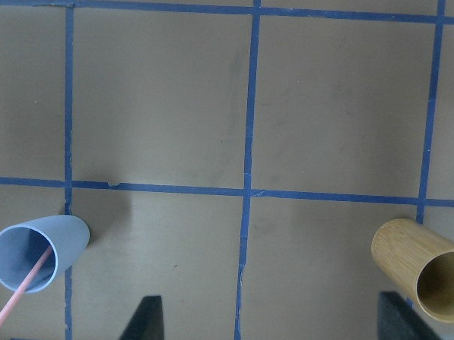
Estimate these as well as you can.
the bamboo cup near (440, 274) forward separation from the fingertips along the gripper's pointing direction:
26.7 centimeters.
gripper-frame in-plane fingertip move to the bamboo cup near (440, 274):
23.4 centimeters right / 9.2 centimeters down.
